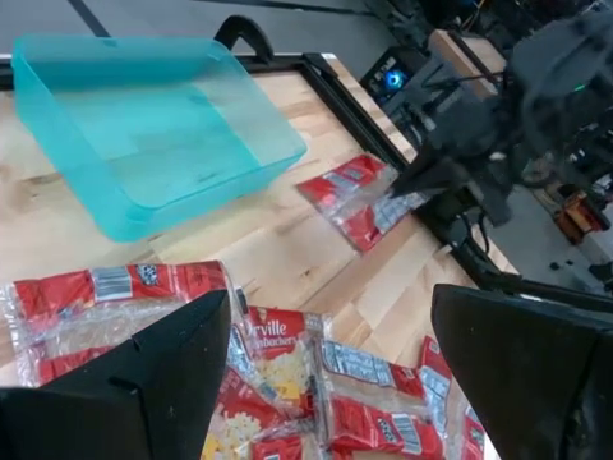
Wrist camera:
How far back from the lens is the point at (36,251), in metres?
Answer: 0.313 metres from the camera.
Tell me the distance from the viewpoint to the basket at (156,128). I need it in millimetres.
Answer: 469 millimetres.
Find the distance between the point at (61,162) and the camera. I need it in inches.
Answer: Somewhere near 13.9 inches.
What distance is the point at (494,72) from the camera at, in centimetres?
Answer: Looks like 221.6 centimetres.
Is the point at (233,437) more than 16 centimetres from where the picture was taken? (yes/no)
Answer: yes
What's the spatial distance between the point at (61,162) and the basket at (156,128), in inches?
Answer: Estimated: 5.3 inches.
